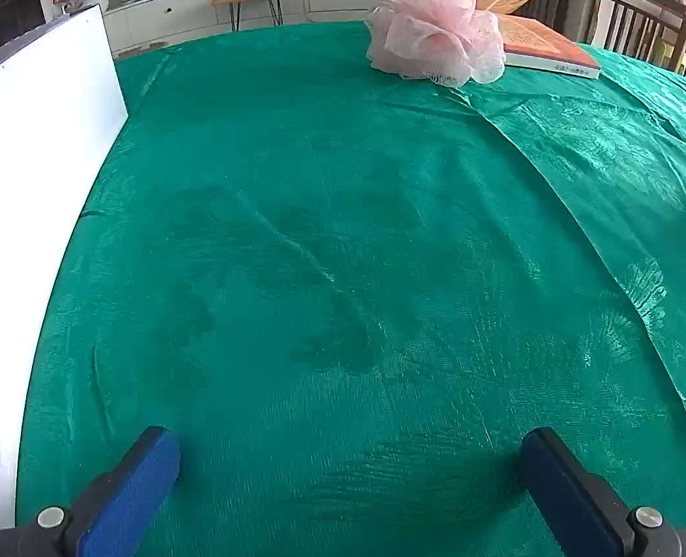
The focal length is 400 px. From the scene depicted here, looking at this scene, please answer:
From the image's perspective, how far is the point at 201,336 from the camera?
0.138m

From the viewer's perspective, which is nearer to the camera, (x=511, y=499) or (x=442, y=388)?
(x=511, y=499)

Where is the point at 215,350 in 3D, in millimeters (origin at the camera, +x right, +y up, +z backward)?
(-45, -24, -134)

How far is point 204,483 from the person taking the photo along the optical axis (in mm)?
103

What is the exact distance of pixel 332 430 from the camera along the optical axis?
0.114 meters

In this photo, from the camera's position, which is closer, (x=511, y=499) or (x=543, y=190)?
(x=511, y=499)

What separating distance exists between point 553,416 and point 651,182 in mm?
203

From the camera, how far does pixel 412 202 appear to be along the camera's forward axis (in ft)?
0.600

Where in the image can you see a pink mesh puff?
[433,30]

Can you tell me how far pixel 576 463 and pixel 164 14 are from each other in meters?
2.856

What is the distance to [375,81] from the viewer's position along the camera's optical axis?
0.915ft

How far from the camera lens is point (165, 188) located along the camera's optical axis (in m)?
0.199

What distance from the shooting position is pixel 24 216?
0.440 ft

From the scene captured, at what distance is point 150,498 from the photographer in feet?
0.274

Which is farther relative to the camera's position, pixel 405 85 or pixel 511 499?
pixel 405 85

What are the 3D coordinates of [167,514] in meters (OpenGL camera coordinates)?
(-0.053, -0.068, -0.096)

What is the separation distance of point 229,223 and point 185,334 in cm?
6.0

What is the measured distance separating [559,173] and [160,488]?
23.9 cm
